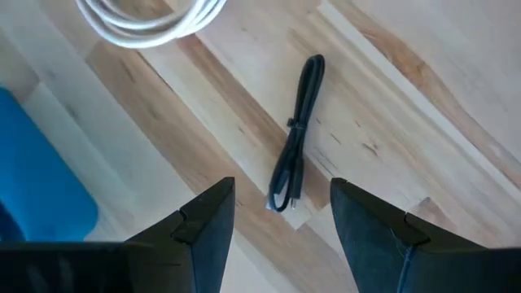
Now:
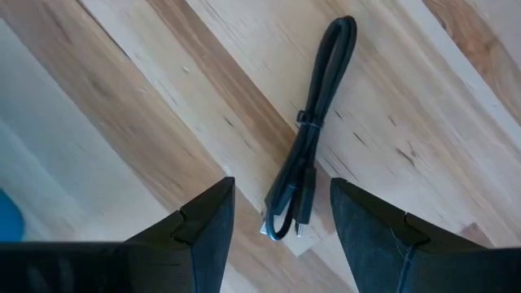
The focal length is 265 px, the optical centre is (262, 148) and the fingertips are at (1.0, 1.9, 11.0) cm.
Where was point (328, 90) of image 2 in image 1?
[308, 103]
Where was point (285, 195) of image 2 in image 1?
[281, 178]
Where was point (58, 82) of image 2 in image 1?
[124, 108]
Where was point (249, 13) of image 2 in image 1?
[253, 58]
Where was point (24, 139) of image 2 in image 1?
[101, 149]
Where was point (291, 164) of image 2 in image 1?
[285, 157]
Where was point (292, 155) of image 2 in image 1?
[285, 150]
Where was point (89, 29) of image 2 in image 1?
[148, 74]
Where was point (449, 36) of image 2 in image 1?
[390, 62]
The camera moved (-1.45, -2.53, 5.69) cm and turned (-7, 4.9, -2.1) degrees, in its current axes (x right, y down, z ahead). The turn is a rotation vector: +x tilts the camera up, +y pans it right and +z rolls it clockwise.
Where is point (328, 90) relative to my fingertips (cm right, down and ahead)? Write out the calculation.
Match in image 1: (308, 103)
Lens distortion: small
Corrected for the turn = (308, 103) rotated by (7, -4.9, 2.1) degrees = (288, 71)
Shift in x = 288 − 328 = -40 px
Pixels from centre = 288 − 262 = 26 px
Depth = (focal length × move right − pixels from centre × move ahead) ÷ shift = (265 × (-1.45) − 26 × 5.69) ÷ (-40) = (-384.25 − 147.94) ÷ (-40) = -532.19 ÷ (-40) = 13.3 cm
Right of the camera = (x − centre x) × depth ÷ focal length = (328 − 262) × 13.3 ÷ 265 = 3.3 cm
Down from the camera = (y − centre y) × depth ÷ focal length = (90 − 148) × 13.3 ÷ 265 = -2.9 cm
Offset = (right, down, depth) − fingertips = (3.3, -2.9, 13.3) − (1.0, 1.9, 11.0) = (2.3, -4.8, 2.3) cm
Between the fingers? no
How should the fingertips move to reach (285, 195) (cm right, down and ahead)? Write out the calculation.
Match in image 1: (281, 178)
Lens distortion: small
Corrected for the turn = (281, 178) rotated by (7, -4.9, 2.1) degrees = (258, 146)
Shift in y = 146 − 195 = -49 px
Pixels from centre = 146 − 148 = -2 px
Depth = (focal length × move down − pixels from centre × move ahead) ÷ shift = (265 × (-2.53) − (-2) × 5.69) ÷ (-49) = (-670.45 − (-11.38)) ÷ (-49) = -659.07 ÷ (-49) = 13.5 cm
Right of the camera = (x − centre x) × depth ÷ focal length = (285 − 262) × 13.5 ÷ 265 = 1.2 cm
Down from the camera = (y − centre y) × depth ÷ focal length = (195 − 148) × 13.5 ÷ 265 = 2.4 cm
Offset = (right, down, depth) − fingertips = (1.2, 2.4, 13.5) − (1.0, 1.9, 11.0) = (0.2, 0.5, 2.5) cm
Between the fingers? no
